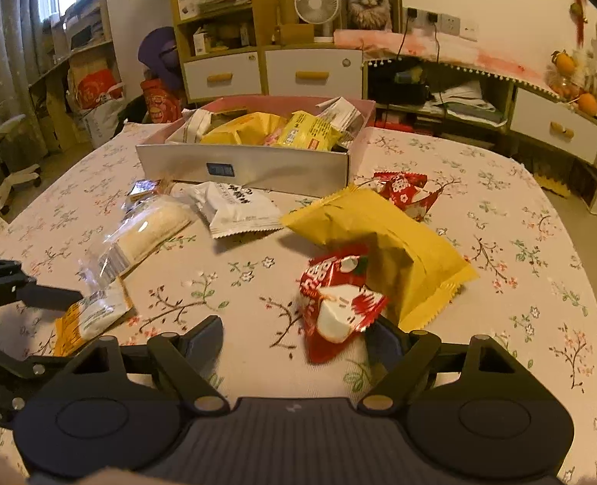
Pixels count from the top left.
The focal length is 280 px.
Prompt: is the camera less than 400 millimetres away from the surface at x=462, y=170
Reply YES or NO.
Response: YES

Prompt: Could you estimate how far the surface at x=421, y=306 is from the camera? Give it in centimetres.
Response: 14

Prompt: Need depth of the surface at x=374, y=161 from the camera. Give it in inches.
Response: 12

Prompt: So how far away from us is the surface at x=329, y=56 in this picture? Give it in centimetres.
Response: 85

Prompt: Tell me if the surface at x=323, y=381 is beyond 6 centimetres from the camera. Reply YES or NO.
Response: YES

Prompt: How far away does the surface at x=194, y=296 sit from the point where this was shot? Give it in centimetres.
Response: 18

